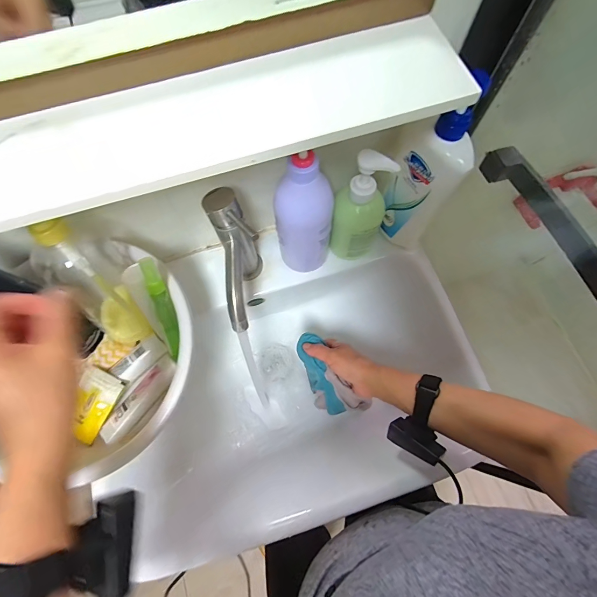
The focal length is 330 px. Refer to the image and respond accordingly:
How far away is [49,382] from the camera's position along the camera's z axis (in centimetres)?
22.7

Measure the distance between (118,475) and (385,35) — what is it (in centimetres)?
62.9

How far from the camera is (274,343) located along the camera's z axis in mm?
661

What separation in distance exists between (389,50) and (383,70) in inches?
0.65

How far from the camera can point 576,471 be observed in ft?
0.919

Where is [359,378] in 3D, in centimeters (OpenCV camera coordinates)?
(8.9, 11.6, 47.5)

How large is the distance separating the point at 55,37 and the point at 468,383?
2.146 ft

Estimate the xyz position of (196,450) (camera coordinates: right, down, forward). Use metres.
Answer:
(-0.169, 0.253, 0.541)

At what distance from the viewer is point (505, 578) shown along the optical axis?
198mm

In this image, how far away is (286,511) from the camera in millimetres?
504

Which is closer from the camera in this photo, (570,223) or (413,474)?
(570,223)

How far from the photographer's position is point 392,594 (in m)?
0.215

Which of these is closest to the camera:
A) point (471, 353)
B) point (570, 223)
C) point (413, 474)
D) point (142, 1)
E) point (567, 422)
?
point (567, 422)

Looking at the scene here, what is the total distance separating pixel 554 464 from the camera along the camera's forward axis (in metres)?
0.320

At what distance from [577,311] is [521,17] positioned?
0.387 m

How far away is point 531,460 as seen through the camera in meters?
0.335

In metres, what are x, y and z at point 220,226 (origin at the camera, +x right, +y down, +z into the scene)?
(-0.102, -0.093, 0.424)

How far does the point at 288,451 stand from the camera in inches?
23.26

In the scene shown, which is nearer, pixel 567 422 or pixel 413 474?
pixel 567 422

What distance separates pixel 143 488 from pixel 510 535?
1.531 ft

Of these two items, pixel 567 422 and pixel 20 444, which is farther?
pixel 567 422

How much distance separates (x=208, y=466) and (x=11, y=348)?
1.301 ft

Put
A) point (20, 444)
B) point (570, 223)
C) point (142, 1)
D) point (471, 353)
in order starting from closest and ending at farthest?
point (20, 444), point (570, 223), point (471, 353), point (142, 1)
